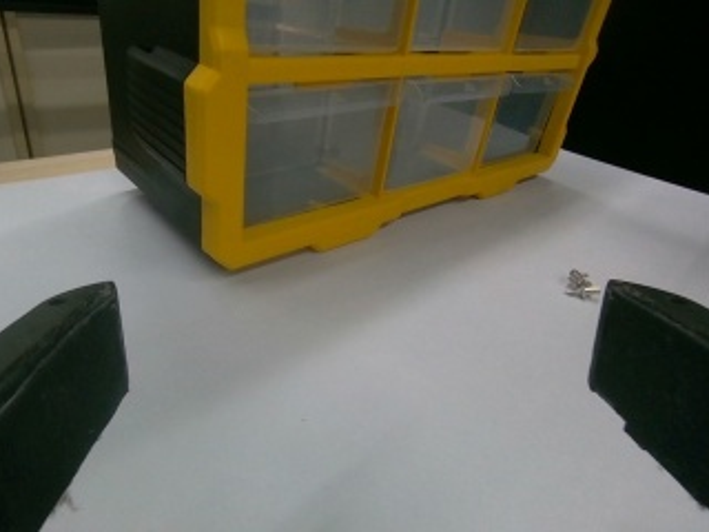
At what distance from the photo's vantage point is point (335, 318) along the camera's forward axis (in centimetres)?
26.2

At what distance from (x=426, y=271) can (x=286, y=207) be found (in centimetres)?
10.0

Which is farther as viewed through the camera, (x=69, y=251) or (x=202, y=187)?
(x=69, y=251)

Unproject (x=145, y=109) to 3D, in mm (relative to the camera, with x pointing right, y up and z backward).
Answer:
(-118, 88, -261)

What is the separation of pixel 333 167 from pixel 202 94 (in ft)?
0.376

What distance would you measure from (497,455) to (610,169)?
1.567ft

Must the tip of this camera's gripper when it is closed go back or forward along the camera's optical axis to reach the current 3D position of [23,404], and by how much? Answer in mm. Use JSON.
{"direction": "back", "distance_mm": 59}

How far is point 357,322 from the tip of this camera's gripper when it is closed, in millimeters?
149

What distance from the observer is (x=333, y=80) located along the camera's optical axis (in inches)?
10.41

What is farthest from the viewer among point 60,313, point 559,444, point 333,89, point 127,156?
point 127,156

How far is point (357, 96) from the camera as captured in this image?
11.02 inches

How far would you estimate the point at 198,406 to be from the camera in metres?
0.195

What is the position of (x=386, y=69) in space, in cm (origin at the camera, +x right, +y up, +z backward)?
(1.9, 11.8, -29.1)

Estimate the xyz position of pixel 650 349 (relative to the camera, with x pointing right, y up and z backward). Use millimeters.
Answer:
(43, -12, -75)

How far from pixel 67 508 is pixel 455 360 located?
17.9 centimetres

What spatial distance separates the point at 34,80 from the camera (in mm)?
1186

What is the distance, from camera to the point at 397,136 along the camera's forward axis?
0.335 meters

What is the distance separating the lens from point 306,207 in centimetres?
30.7

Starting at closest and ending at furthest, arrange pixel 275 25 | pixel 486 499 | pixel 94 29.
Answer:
pixel 486 499 → pixel 275 25 → pixel 94 29

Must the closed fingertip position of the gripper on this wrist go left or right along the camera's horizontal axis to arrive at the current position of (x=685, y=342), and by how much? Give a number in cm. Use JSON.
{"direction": "right", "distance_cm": 4.6}

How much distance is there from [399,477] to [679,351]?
0.136m

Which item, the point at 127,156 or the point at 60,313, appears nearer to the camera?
the point at 60,313

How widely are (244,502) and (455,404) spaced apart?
0.340ft

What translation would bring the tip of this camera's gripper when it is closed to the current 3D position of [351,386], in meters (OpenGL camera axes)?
(-0.001, -0.048, -0.107)

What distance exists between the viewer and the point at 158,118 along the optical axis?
0.249 m

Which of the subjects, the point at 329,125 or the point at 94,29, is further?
the point at 94,29

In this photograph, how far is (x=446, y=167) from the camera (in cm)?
39.9
